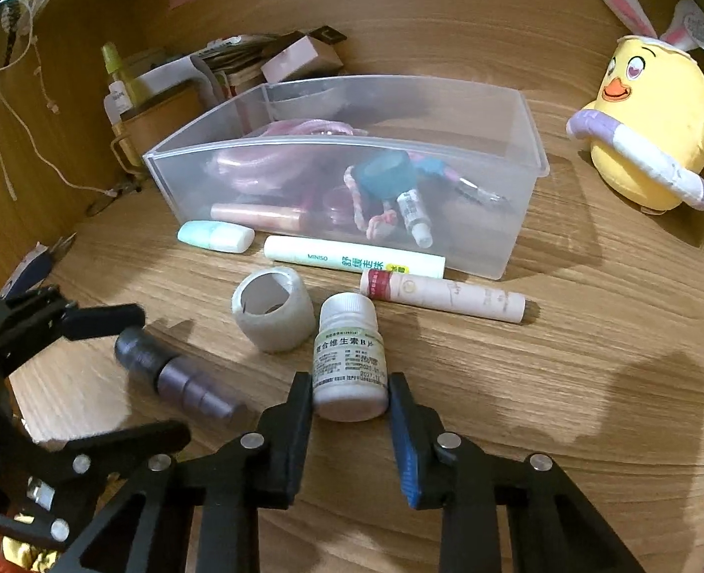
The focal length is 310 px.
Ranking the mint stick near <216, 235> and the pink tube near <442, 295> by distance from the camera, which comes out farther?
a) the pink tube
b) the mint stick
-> b
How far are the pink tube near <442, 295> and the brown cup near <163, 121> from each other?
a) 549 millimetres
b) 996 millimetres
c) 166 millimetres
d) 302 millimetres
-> d
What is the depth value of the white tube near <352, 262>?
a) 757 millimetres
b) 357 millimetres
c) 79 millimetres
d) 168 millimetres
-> d
